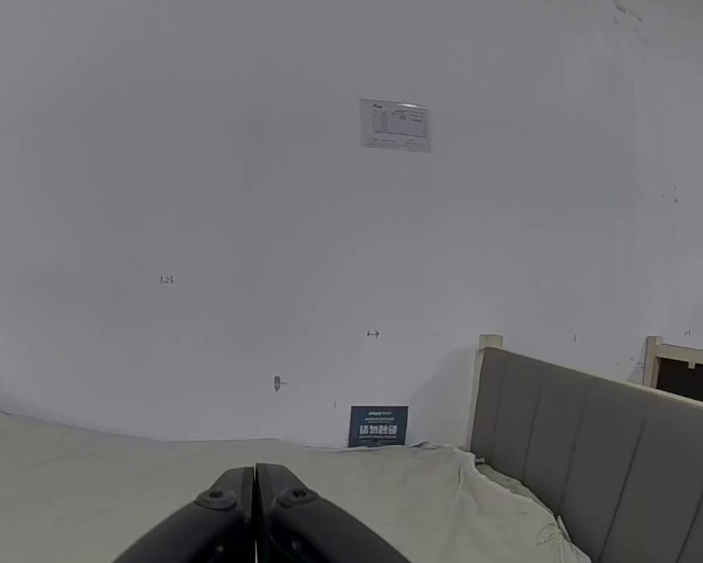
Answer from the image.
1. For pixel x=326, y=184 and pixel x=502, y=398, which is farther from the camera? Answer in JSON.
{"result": "pixel x=326, y=184"}
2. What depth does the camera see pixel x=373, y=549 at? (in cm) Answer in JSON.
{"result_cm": 6.6}
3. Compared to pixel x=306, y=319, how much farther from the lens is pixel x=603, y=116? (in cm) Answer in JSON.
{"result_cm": 20.4}
